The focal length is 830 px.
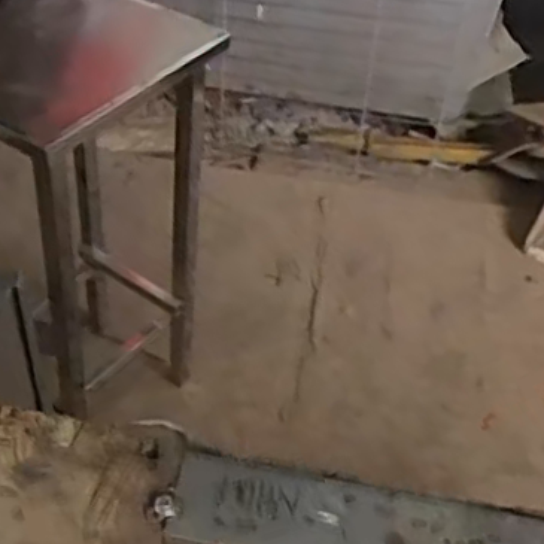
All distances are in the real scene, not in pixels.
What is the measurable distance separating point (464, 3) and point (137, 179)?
70.4cm

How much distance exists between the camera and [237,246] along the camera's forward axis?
5.135 feet

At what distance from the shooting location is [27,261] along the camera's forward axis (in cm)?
180.3

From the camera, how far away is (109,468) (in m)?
0.371

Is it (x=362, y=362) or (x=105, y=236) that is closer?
(x=362, y=362)

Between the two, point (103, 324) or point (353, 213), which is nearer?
point (103, 324)

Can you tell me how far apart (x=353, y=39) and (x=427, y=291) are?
50.7 centimetres

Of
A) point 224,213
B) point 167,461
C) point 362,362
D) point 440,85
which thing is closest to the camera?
point 167,461

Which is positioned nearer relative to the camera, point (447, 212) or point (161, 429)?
point (161, 429)

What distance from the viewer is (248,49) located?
1754mm

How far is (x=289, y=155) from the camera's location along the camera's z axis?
1.854 meters

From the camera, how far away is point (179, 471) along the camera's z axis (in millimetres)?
371

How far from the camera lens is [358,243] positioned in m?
1.629

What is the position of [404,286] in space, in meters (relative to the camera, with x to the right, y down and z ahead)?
(0.240, 0.030, 1.564)

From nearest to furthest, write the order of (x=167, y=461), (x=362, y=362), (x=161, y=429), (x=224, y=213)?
(x=167, y=461) → (x=161, y=429) → (x=362, y=362) → (x=224, y=213)

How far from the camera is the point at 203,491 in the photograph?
36.7cm

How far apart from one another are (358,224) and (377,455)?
1.705ft

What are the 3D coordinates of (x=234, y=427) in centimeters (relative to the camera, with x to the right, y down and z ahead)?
(-6.0, 25.2, 133.4)

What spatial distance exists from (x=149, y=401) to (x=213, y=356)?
0.143 meters

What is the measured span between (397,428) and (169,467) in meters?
1.026

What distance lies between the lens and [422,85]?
184.2 cm

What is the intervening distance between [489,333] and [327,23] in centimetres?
66.6

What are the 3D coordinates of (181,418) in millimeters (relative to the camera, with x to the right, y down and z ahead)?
(-146, 235, 1311)
